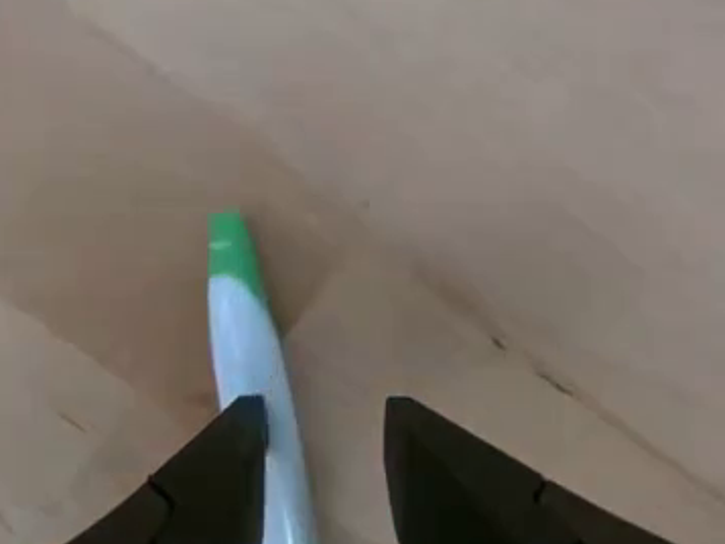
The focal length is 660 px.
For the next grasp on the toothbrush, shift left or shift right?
Going by the photo, left.
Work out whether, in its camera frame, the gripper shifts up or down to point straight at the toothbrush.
Move up in the image.
